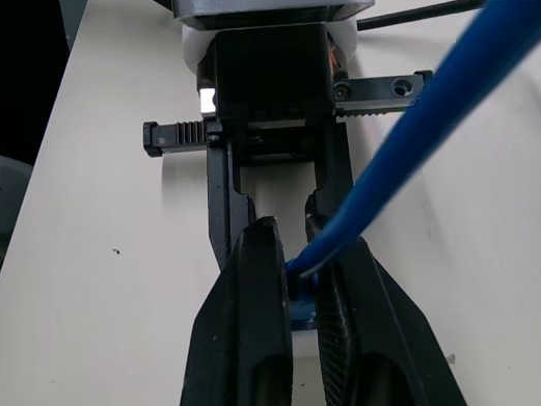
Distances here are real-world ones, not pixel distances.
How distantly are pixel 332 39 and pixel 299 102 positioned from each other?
0.029 metres

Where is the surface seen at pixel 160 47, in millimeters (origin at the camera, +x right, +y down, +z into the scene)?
(-59, -83, 213)

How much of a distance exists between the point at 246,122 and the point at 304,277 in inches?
2.26

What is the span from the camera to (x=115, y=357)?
145 millimetres

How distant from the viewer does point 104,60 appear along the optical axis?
8.24 inches

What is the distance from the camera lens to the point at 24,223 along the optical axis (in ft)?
0.543

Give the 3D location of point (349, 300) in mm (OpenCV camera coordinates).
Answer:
(13, 16, 67)

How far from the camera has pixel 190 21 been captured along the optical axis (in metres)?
0.085

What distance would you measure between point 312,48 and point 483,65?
0.081m

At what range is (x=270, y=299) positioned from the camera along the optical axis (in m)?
0.067

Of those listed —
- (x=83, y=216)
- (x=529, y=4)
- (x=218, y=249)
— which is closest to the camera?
(x=529, y=4)

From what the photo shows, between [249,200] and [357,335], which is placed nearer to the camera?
[357,335]

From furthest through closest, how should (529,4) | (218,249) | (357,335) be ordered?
(218,249) > (357,335) > (529,4)

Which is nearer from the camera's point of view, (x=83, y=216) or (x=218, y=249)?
(x=218, y=249)

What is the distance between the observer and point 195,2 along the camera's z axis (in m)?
0.077

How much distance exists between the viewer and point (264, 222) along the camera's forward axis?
0.086 metres

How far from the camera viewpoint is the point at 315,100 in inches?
4.61

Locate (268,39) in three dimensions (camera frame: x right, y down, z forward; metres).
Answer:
(-0.001, -0.047, 0.116)

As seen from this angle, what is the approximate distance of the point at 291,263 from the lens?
8.0 centimetres

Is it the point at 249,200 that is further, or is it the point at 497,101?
the point at 497,101

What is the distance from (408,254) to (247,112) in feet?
0.291

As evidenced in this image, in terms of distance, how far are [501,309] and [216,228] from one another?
0.358ft

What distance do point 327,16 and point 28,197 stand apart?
145 millimetres
